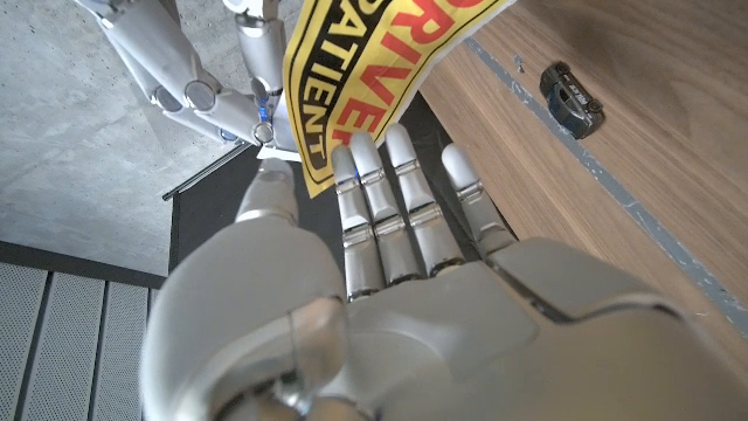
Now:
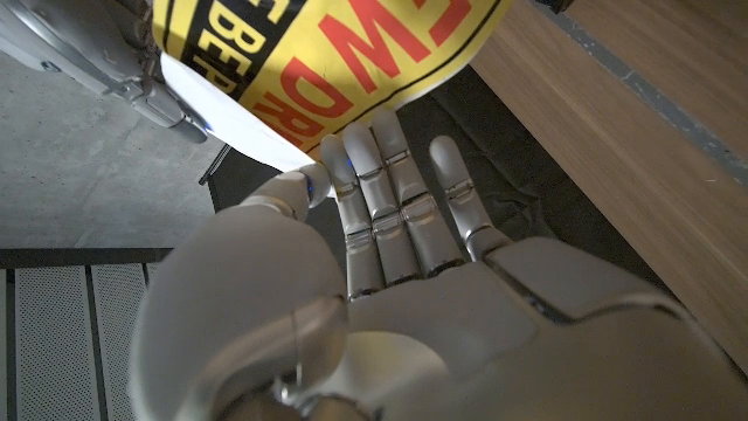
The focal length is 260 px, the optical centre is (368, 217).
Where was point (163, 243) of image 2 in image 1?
[86, 253]
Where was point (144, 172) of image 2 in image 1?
[102, 169]
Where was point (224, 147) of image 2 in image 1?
[205, 169]
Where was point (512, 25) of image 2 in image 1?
[522, 139]
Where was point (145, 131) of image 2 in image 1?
[123, 129]
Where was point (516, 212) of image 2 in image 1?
hidden
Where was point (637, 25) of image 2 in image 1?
[648, 165]
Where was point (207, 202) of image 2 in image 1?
[162, 220]
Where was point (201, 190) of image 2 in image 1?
[160, 205]
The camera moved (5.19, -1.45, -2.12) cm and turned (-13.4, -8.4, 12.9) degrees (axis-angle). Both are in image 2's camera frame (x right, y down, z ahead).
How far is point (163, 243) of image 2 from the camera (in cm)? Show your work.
In image 1: (86, 253)
Lens distortion: small
Corrected for the turn = (86, 253) rotated by (13.4, 8.4, -12.9) degrees = (170, 241)
Shift in x = 170 − 163 = 7 px, too small to triangulate
Estimated depth ≈ 134.5 cm
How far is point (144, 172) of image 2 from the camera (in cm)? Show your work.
In image 1: (102, 169)
Lens distortion: small
Corrected for the turn = (102, 169) rotated by (13.4, 8.4, -12.9) degrees = (152, 167)
Shift in x = 152 − 144 = 8 px, too small to triangulate
Estimated depth ≈ 98.7 cm
